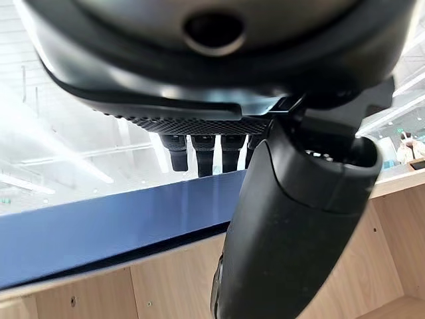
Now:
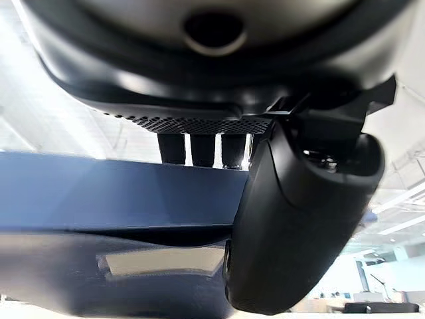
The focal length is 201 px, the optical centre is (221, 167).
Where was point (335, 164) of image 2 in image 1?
on the gripper
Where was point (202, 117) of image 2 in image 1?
on the gripper
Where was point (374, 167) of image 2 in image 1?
on the gripper
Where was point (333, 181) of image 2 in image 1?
on the gripper
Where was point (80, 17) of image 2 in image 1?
on the gripper
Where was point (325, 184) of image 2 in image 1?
on the gripper
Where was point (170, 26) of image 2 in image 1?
on the gripper
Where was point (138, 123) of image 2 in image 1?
on the gripper
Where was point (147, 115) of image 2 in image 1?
on the gripper
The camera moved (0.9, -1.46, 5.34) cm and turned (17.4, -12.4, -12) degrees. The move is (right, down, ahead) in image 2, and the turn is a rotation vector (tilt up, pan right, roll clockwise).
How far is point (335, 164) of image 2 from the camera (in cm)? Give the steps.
Match in image 1: it moves with the camera, so can't triangulate
Depth: about 5.4 cm
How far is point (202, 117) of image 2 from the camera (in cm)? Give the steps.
Match in image 1: it moves with the camera, so can't triangulate
Depth: about 6.3 cm
